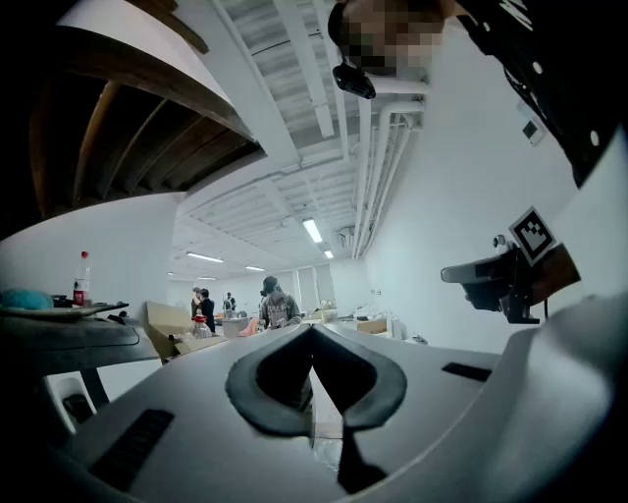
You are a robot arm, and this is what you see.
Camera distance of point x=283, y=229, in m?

3.323

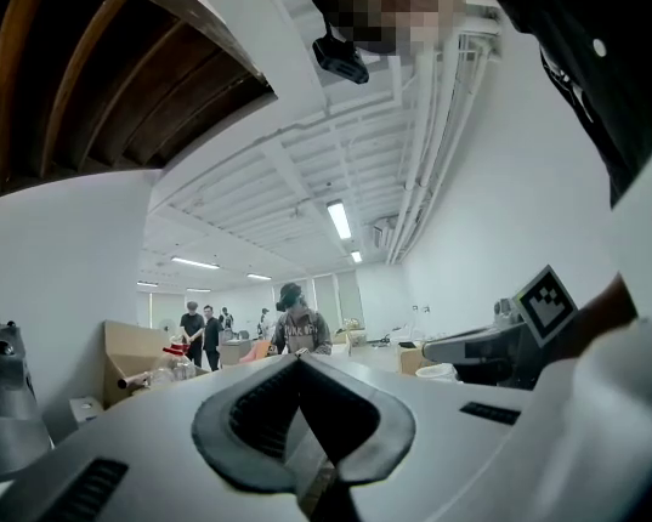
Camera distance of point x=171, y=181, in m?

1.224

